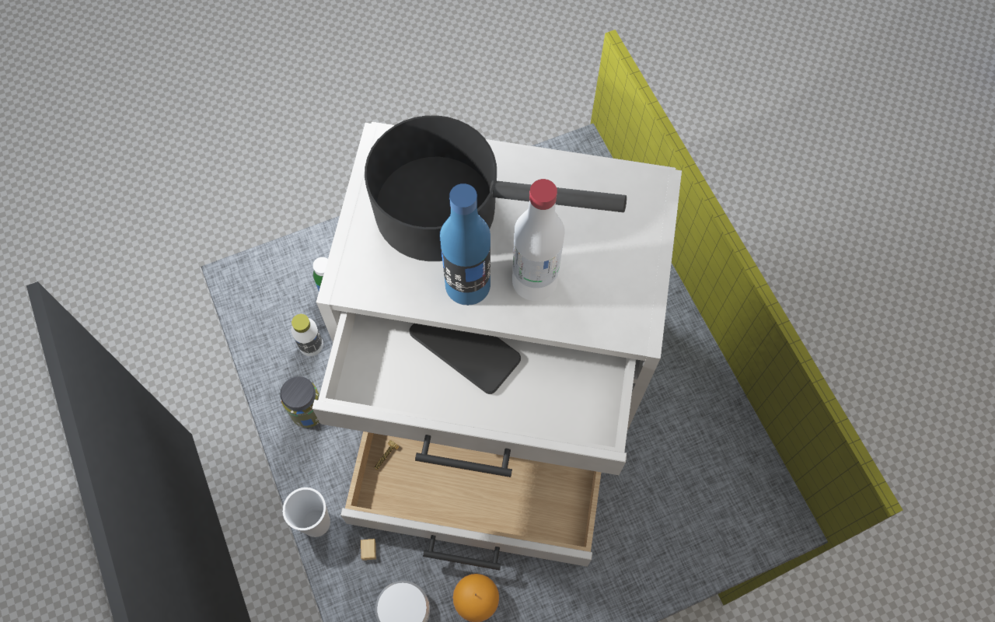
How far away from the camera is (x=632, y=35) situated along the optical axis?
3.018m

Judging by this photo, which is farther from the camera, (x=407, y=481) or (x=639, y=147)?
(x=639, y=147)

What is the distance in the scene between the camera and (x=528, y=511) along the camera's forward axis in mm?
1593

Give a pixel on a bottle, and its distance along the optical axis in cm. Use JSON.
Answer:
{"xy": [538, 244], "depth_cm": 112.5}

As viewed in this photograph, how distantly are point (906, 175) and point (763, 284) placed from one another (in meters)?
1.578

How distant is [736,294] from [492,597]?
62.4cm

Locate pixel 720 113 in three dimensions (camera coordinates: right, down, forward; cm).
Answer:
(67.2, -59.7, 290.3)

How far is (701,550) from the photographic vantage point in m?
1.590

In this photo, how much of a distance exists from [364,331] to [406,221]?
16.5 centimetres

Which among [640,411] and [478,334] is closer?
[478,334]

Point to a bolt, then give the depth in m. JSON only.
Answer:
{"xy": [386, 453], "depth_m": 1.618}

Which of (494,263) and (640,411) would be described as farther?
(640,411)

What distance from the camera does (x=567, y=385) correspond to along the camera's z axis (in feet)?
4.283

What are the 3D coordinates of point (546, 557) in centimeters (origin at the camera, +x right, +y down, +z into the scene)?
(8.0, 39.8, 155.0)

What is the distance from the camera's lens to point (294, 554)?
237.2 centimetres

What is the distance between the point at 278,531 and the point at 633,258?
146.2cm

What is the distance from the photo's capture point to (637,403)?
139.9 centimetres

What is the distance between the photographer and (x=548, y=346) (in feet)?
4.357

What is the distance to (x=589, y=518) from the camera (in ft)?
5.068
